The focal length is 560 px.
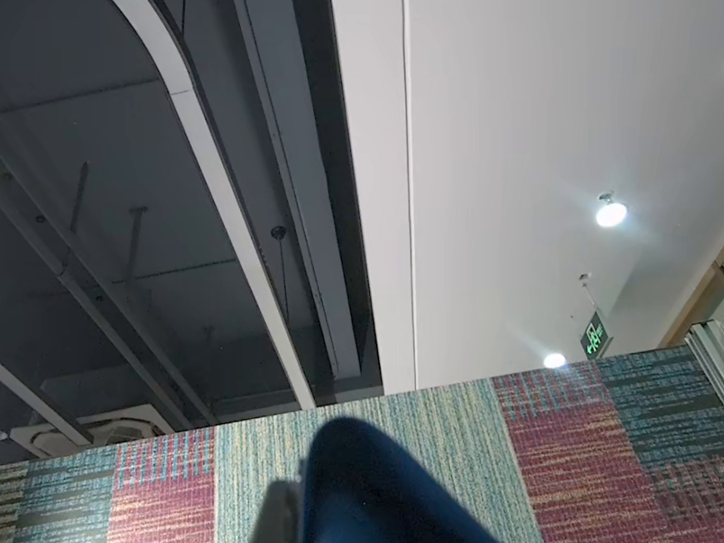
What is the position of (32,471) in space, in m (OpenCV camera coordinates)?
(-0.473, 0.264, 0.801)

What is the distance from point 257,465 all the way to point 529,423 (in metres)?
0.36

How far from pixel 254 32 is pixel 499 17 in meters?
0.94

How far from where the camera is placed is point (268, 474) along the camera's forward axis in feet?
2.56

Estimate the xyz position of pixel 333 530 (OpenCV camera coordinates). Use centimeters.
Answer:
(-0.5, 3.5, 8.7)

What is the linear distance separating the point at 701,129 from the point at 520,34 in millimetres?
956

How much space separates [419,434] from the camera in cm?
79.6

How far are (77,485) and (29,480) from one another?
7.6cm

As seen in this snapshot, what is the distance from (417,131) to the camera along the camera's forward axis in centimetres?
198.6

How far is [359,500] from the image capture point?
0.10 meters

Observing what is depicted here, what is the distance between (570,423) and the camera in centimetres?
79.2

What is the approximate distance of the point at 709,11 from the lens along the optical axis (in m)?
1.79

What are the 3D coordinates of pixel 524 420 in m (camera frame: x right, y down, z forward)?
(0.208, 0.177, 0.796)

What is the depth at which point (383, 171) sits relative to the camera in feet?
6.94

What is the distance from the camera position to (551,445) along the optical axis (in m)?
0.78

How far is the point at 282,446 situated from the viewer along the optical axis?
2.616 feet
